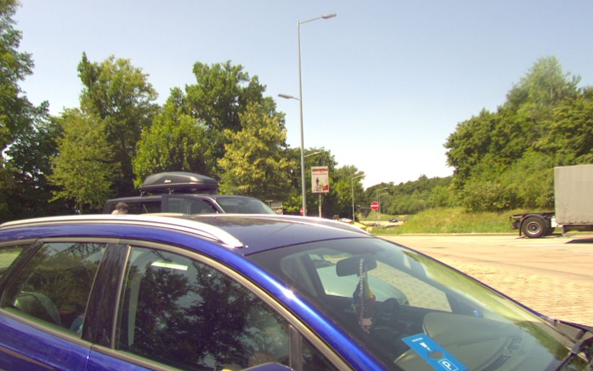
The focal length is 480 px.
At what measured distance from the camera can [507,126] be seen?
164 feet

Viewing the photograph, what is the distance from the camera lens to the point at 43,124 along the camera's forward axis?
4060cm

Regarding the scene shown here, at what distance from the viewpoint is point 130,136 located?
48.4 metres

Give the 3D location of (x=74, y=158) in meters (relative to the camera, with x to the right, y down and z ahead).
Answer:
(-15.15, -1.83, 31.50)

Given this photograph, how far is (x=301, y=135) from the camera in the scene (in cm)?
2763

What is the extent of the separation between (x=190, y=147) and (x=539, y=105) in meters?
32.1

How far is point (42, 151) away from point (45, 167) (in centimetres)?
162

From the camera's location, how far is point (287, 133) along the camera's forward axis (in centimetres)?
2465

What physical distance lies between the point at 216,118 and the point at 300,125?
50036 millimetres

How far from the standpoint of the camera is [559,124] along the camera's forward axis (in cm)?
4049

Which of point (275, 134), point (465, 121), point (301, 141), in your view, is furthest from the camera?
point (465, 121)

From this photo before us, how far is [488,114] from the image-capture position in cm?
5243

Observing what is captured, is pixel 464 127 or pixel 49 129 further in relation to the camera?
pixel 464 127

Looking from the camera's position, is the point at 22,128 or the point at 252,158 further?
the point at 22,128

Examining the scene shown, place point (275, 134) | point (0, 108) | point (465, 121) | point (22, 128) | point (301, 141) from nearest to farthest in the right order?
point (275, 134) → point (301, 141) → point (0, 108) → point (22, 128) → point (465, 121)

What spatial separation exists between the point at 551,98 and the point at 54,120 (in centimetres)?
4605

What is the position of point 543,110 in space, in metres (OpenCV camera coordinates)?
(21.88, -6.46, 47.73)

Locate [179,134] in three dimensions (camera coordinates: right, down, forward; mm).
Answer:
(-8624, -3609, 34820)

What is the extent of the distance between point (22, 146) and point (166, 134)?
488 inches

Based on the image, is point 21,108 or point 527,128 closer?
point 21,108

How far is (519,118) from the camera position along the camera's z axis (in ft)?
169

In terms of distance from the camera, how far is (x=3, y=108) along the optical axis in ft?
109

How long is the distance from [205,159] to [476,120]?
97.5 ft
